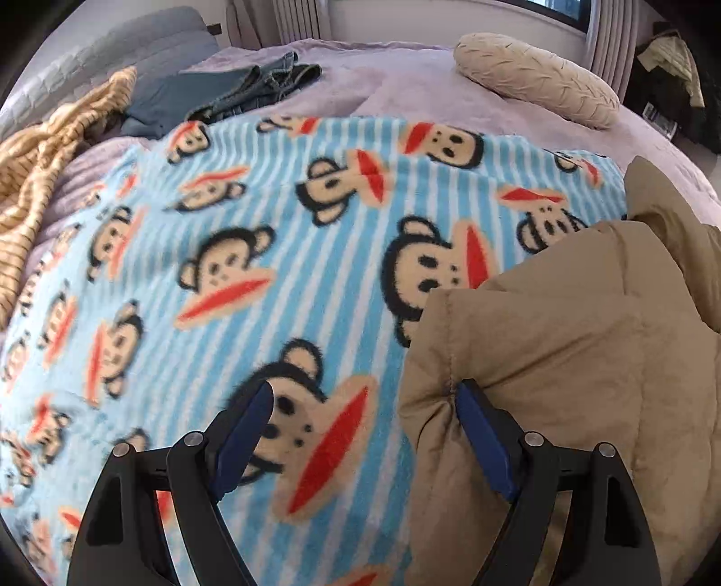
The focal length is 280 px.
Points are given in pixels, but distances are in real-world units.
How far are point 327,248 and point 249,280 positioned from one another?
0.053 metres

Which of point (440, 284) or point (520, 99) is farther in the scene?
point (520, 99)

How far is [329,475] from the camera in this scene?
0.109 meters

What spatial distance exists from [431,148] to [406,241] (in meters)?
0.113

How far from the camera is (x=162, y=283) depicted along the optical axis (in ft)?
0.557

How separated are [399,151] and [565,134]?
0.273 m

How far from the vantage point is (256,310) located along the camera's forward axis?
15.2cm

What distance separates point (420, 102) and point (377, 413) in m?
0.380

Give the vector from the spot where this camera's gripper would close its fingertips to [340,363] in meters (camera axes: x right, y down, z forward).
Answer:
(-0.011, -0.007, 0.006)

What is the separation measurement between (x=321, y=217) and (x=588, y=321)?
0.167 metres

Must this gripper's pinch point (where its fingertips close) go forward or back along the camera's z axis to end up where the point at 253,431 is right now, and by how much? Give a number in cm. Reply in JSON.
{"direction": "back", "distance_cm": 4.2}

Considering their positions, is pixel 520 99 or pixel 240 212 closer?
pixel 240 212

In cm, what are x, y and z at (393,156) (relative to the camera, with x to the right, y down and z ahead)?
(2.4, -12.3, 20.1)

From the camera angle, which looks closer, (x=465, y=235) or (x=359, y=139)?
(x=465, y=235)

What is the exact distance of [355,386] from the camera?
0.130 metres

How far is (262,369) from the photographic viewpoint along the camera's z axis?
0.134 meters

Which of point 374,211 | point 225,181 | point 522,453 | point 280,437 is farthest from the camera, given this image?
point 225,181

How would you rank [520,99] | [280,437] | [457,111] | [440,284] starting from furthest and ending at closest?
[520,99], [457,111], [440,284], [280,437]

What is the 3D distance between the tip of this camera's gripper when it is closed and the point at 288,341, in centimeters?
4.4

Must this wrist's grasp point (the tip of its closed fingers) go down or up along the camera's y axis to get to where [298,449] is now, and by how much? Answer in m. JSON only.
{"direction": "down", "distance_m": 0.031}

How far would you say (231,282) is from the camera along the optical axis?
164 mm

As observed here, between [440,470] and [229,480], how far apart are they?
0.251 ft

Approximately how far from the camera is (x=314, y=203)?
0.185 m

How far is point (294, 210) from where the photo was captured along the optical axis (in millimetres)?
185

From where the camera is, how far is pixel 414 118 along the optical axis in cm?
26.8

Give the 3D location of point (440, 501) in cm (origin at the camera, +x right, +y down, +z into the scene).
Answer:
(3.0, 7.3, 8.4)

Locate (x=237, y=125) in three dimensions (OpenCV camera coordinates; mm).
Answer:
(-135, -195, 230)
